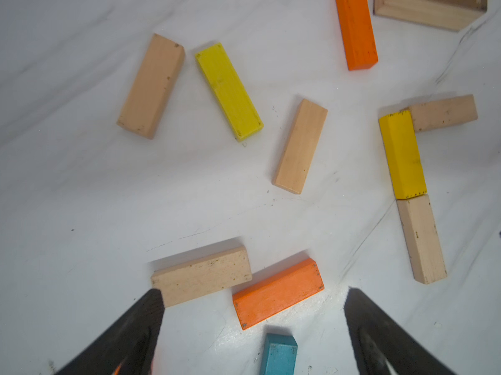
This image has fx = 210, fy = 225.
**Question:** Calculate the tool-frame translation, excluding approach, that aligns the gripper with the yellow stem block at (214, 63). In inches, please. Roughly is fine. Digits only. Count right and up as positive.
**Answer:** [-2, 4]

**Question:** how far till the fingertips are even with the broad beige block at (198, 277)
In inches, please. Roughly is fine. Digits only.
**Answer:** 3

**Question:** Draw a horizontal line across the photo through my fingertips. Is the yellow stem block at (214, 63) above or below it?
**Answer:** above

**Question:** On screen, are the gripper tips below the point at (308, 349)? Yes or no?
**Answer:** no

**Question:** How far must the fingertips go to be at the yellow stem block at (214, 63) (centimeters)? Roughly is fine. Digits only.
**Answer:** 20

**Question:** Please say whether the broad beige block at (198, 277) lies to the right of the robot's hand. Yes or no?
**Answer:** no

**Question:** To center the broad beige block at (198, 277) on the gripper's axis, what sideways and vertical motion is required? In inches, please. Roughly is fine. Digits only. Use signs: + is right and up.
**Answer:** [-2, -3]

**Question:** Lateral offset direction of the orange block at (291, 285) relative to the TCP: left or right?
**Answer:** right

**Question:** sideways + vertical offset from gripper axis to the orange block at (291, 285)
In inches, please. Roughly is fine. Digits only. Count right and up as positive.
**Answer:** [1, -4]

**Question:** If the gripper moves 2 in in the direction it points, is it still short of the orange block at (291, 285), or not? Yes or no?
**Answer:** yes

